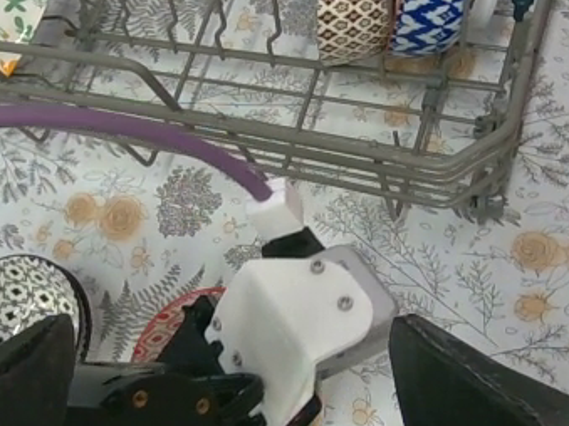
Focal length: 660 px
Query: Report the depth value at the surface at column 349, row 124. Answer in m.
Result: around 0.517 meters
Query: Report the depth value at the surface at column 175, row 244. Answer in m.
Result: around 0.521 meters
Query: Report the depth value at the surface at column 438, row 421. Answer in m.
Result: around 0.114 meters
